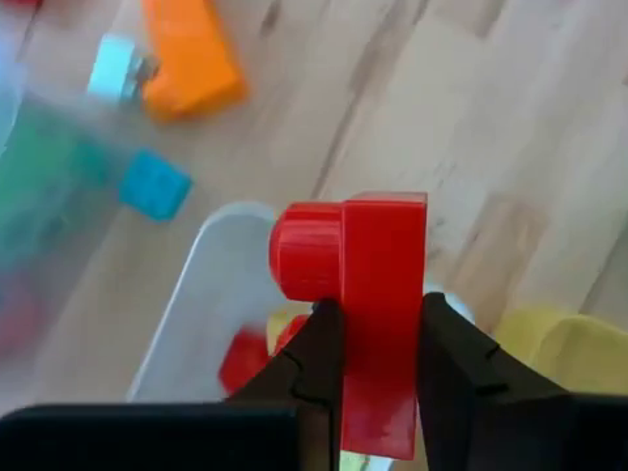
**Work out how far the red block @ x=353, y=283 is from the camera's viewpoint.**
Around 0.09 m.

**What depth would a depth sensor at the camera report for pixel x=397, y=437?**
I'd say 0.10 m.

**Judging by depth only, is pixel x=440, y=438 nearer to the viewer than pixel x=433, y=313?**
Yes.

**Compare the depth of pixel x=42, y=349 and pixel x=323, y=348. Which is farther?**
I'd go with pixel x=42, y=349.

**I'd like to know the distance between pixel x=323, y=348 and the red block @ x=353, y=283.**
Estimated: 0.02 m.

